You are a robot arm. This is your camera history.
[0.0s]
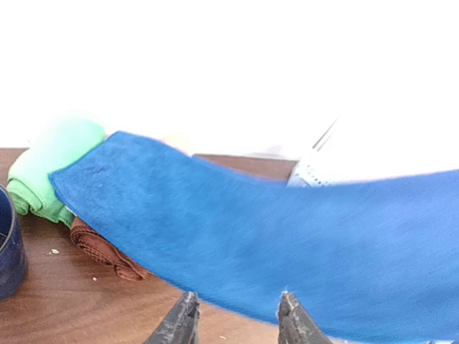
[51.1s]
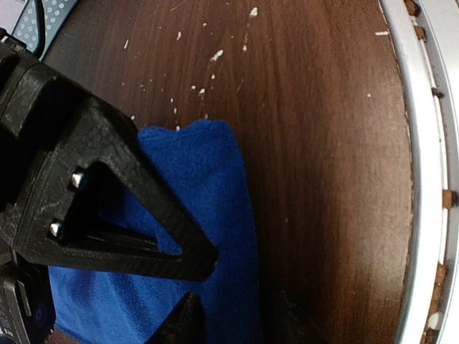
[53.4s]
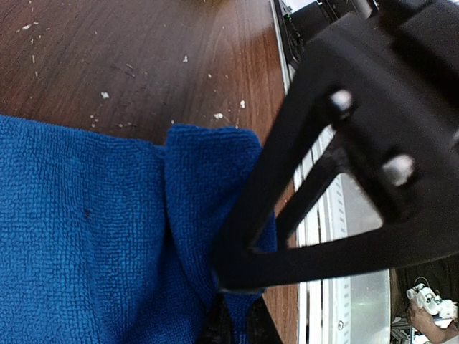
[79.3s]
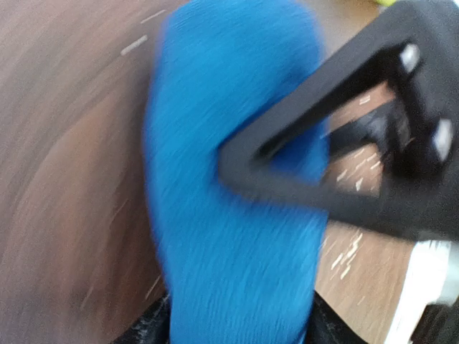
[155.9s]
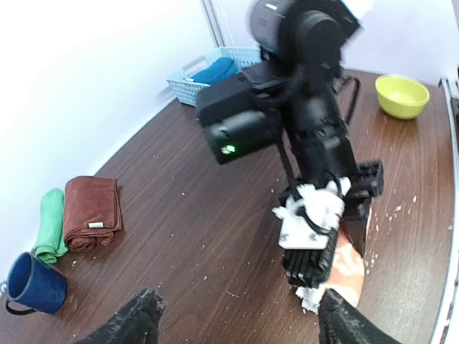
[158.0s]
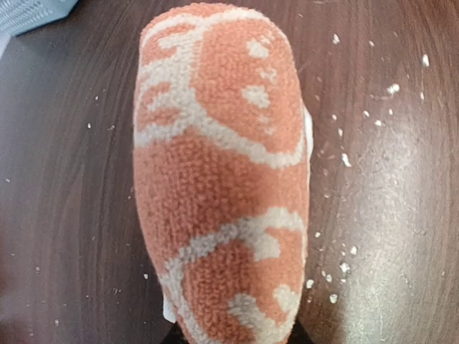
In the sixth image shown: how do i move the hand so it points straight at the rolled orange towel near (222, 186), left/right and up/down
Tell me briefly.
That's 0.004 m left and 0.064 m up.

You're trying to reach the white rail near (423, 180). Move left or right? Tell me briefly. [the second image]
Right, judging by the image.

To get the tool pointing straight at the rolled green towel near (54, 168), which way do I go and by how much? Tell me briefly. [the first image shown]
You'd go 0.208 m left and 0.007 m up.

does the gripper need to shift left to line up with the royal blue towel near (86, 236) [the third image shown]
yep

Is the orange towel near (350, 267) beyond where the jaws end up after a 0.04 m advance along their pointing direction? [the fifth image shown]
yep

